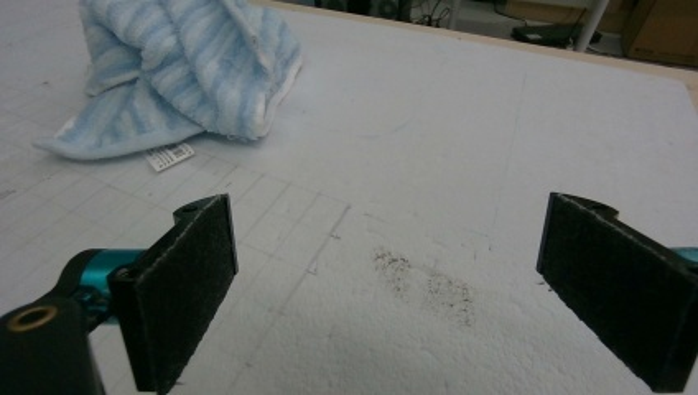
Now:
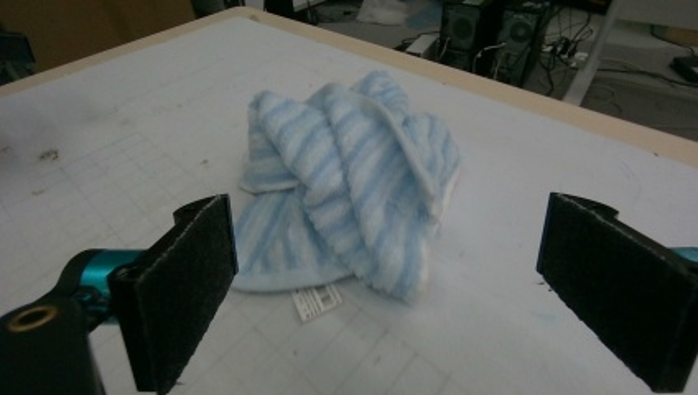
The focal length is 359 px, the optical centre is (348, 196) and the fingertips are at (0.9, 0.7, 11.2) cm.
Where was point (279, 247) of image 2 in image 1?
[125, 116]
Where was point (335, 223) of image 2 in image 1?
[176, 83]
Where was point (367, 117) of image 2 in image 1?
out of view
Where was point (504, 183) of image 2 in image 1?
[342, 66]
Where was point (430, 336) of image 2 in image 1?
[275, 163]
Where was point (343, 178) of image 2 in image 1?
[177, 40]
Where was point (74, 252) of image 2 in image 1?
out of view
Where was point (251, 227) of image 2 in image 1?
[99, 114]
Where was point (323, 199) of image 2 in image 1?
[160, 62]
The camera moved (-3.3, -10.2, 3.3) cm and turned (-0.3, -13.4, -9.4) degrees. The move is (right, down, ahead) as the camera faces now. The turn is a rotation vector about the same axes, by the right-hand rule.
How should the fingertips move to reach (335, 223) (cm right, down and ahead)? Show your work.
Match in image 1: (176, 83)
Lens distortion: small
Corrected for the turn = (176, 83) rotated by (0.3, 13.4, 9.4) degrees = (289, 71)
Shift in y = 71 - 223 = -152 px
Pixels from centre = 71 - 196 = -125 px
Depth = (focal length * move down - pixels from centre * move ahead) / shift = (359 * (-10.2) - (-125) * 3.3) / (-152) = (-3661.8 - (-412.5)) / (-152) = -3249.3 / (-152) = 21.4 cm
Right of the camera = (x - centre x) * depth / focal length = (335 - 348) * 21.4 / 359 = -0.8 cm
Down from the camera = (y - centre y) * depth / focal length = (223 - 196) * 21.4 / 359 = 1.6 cm
Offset = (right, down, depth) - fingertips = (-0.8, 1.6, 21.4) - (0.9, 0.7, 11.2) = (-1.7, 0.9, 10.2) cm
Between the fingers? no
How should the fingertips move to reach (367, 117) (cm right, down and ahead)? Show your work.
Match in image 1: out of view, so can't triangulate
Depth ≈ 22.5 cm
Right of the camera = (x - centre x) * depth / focal length = (367 - 348) * 22.5 / 359 = 1.2 cm
Down from the camera = (y - centre y) * depth / focal length = (117 - 196) * 22.5 / 359 = -5.0 cm
Offset = (right, down, depth) - fingertips = (1.2, -5.0, 22.5) - (0.9, 0.7, 11.2) = (0.3, -5.7, 11.3) cm
Between the fingers? no
